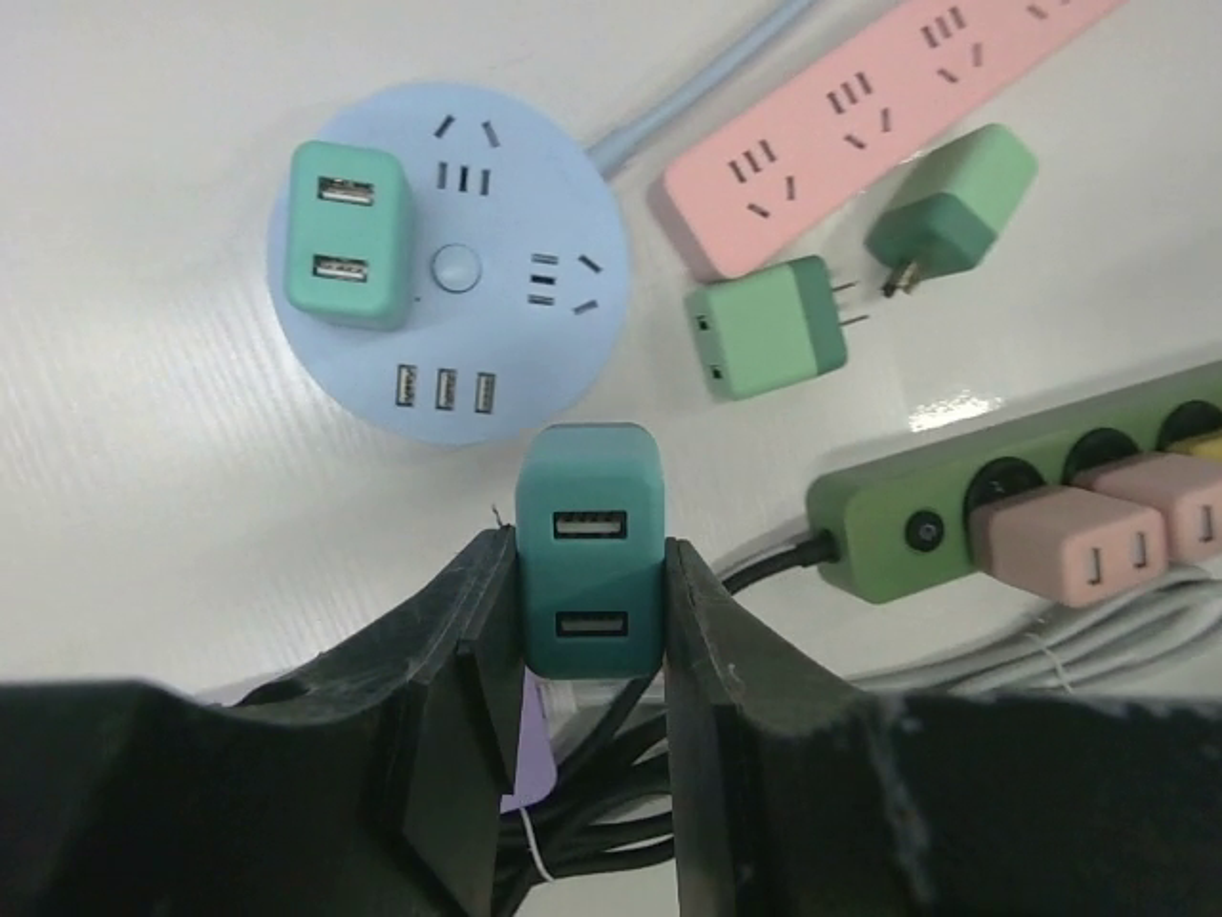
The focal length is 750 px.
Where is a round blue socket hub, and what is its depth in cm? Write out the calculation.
Position in the image: (510, 329)
Edge pixels: (356, 413), (545, 119)
Span in the image = √((545 - 356)² + (413 - 119)²) = 350 px
Physical span ≈ 10.6 cm
Distance from the camera = focal length × physical span / span in the image = 750 × 10.6 / 350 = 22.7 cm
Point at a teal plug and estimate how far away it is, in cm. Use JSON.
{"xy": [592, 495], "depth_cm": 12.6}
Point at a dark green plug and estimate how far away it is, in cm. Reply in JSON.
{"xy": [951, 209], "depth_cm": 24.5}
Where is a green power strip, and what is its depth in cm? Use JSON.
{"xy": [892, 511], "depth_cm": 26.9}
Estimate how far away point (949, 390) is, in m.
0.300
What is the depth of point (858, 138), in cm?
24.9
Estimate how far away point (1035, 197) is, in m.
0.297
